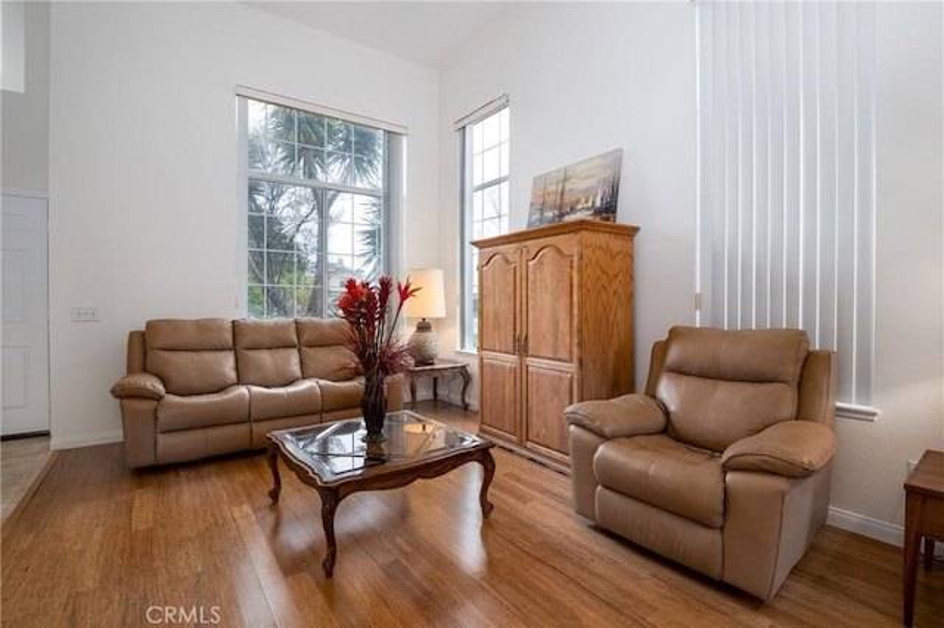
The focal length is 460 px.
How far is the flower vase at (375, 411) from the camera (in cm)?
241.0
